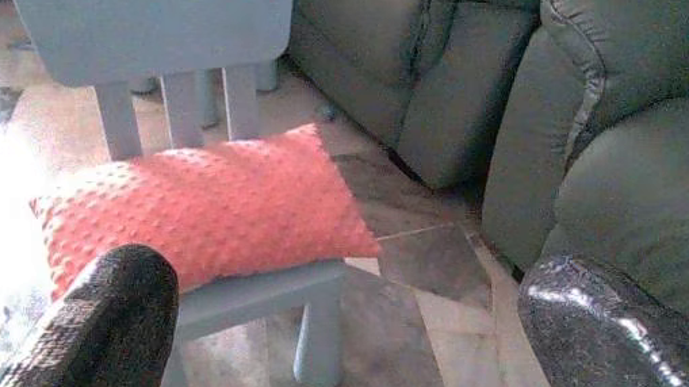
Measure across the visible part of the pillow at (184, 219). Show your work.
Physical span ≈ 40.8 cm
Opposite edges: (44, 246), (349, 189)
Span in pixels = √((349 - 44)² + (246 - 189)²) = 310 px
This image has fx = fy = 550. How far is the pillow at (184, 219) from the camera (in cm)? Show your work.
Depth = focal length × physical span / span in pixels = 550 × 40.8 / 310 = 72.4 cm
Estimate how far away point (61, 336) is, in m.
0.069
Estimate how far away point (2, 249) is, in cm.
114.4
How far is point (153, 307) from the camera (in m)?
0.086
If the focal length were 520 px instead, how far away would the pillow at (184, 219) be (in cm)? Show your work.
Depth = focal length × physical span / span in pixels = 520 × 40.8 / 310 = 68.4 cm
